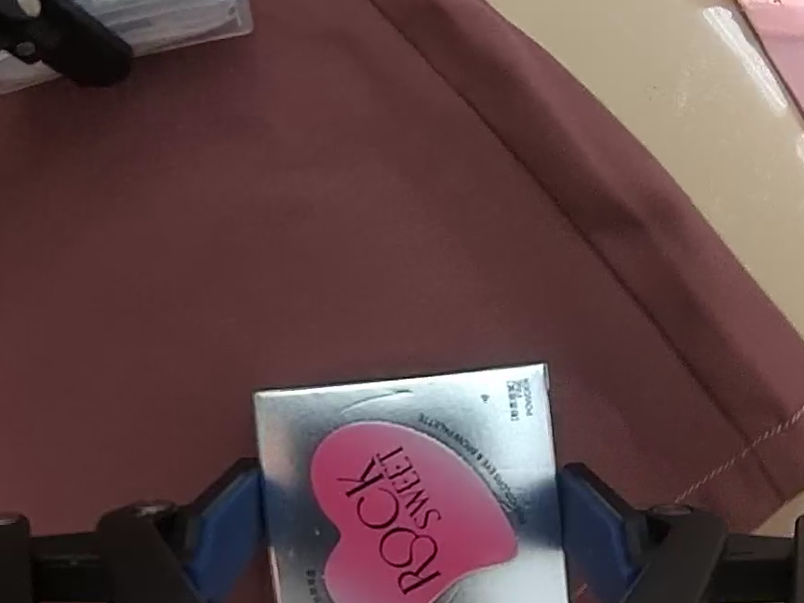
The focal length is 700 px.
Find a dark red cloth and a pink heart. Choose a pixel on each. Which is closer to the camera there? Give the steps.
Dark red cloth: at (39, 300), depth ~ 16.7 cm
Pink heart: at (416, 518), depth ~ 13.4 cm
Comparison: 13.4 < 16.7
Answer: pink heart
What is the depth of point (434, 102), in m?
0.191
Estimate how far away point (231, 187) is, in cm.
18.1
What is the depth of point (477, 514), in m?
0.135
